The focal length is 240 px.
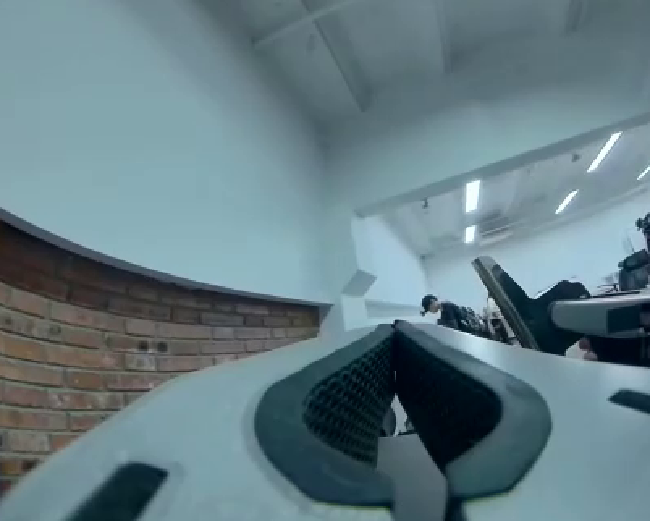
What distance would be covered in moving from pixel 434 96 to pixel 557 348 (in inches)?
93.40

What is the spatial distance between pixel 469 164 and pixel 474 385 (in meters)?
1.949

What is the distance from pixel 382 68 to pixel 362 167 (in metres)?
0.987

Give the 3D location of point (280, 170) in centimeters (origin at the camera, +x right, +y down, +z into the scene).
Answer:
(-30.0, -56.0, 151.5)

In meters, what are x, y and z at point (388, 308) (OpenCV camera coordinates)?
(0.773, 0.613, 3.031)

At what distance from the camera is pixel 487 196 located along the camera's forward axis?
3.649m

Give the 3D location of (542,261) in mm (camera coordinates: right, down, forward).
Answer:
(4768, 276, 4202)

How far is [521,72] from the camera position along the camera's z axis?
1.325 metres

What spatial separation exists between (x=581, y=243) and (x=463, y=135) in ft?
16.971

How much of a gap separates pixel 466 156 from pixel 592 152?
3476 millimetres

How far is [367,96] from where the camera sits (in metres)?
2.059

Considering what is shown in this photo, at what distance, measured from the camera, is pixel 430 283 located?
5.452 meters

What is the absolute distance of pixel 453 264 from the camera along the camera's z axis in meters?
5.237

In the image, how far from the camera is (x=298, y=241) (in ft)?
5.080

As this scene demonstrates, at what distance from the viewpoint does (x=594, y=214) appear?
139.31 inches

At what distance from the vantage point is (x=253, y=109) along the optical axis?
1330mm

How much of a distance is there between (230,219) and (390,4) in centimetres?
189.4

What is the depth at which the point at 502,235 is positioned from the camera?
4.702 meters

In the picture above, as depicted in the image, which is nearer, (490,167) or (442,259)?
(490,167)

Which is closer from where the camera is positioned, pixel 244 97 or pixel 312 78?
pixel 244 97

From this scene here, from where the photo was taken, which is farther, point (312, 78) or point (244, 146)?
point (312, 78)
